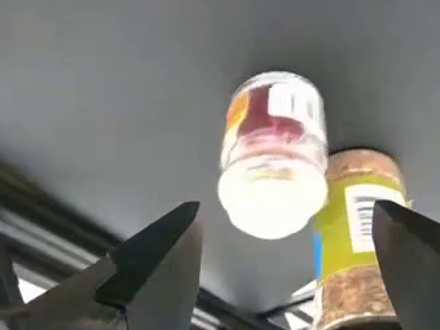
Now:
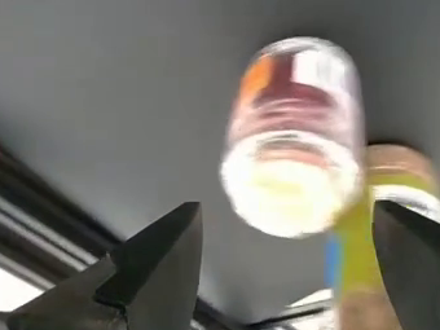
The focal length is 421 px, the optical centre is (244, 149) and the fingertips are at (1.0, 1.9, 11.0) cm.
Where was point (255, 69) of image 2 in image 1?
[237, 103]
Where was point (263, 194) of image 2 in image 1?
[254, 207]
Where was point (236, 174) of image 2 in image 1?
[228, 193]
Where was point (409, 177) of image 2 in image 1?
[377, 177]
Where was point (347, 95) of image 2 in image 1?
[313, 120]
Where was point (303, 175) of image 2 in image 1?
[284, 190]
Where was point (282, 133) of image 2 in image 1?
[262, 159]
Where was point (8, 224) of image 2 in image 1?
[43, 248]
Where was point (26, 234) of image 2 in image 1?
[60, 255]
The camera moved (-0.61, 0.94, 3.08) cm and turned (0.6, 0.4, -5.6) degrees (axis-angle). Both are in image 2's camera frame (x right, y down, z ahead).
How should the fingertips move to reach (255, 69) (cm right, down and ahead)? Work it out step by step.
Same point in image 1: (237, 103)
Lens distortion: small
Without the rotation = (237, 103) rotated by (-0.6, -0.4, 5.6) degrees = (238, 107)
Disparity in y = 107 − 69 = 38 px
Pixels from centre = 107 − 149 = -42 px
Depth = (focal length × move down − pixels from centre × move ahead) ÷ disparity = (421 × 0.94 − (-42) × 3.08) ÷ 38 = (395.74 − (-129.36)) ÷ 38 = 525.1 ÷ 38 = 13.8 cm
Right of the camera = (x − centre x) × depth ÷ focal length = (255 − 244) × 13.8 ÷ 421 = 0.4 cm
Down from the camera = (y − centre y) × depth ÷ focal length = (69 − 149) × 13.8 ÷ 421 = -2.6 cm
From the fingertips = (right, down, depth) − fingertips = (0.4, -2.6, 13.8) − (1.0, 1.9, 11.0) = (-0.6, -4.5, 2.8) cm
Would closing now pinch that exact spot? no
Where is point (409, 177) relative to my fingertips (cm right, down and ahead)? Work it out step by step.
Same point in image 1: (377, 177)
Lens distortion: small
Without the rotation = (377, 177) rotated by (-0.6, -0.4, 5.6) degrees = (370, 194)
Disparity in x = 370 − 409 = -39 px
Pixels from centre = 370 − 244 = 126 px
Depth = (focal length × move right − pixels from centre × move ahead) ÷ disparity = (421 × (-0.61) − 126 × 3.08) ÷ (-39) = (-256.81 − 388.08) ÷ (-39) = -644.89 ÷ (-39) = 16.5 cm
Right of the camera = (x − centre x) × depth ÷ focal length = (409 − 244) × 16.5 ÷ 421 = 6.5 cm
Down from the camera = (y − centre y) × depth ÷ focal length = (177 − 149) × 16.5 ÷ 421 = 1.1 cm
From the fingertips = (right, down, depth) − fingertips = (6.5, 1.1, 16.5) − (1.0, 1.9, 11.0) = (5.5, -0.8, 5.5) cm
Would closing now pinch that exact spot? no
